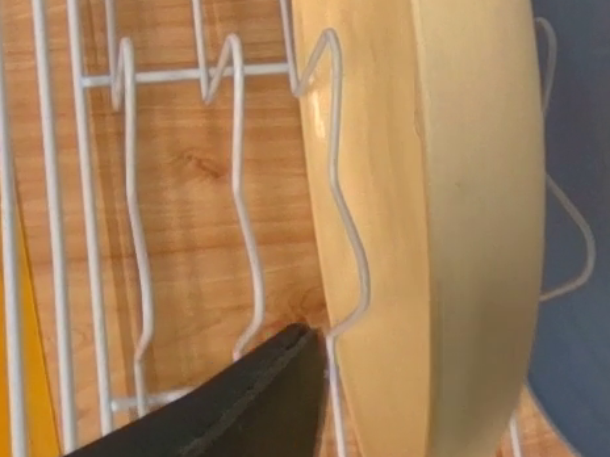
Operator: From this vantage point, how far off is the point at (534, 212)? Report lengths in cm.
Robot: ~13.1 centimetres
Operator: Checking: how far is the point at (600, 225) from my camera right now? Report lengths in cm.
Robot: ~22.6 centimetres
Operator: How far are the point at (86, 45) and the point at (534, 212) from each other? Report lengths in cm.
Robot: ~22.7 centimetres
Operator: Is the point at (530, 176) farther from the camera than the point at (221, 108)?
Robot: nope
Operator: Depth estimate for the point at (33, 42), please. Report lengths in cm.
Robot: ~32.0 centimetres
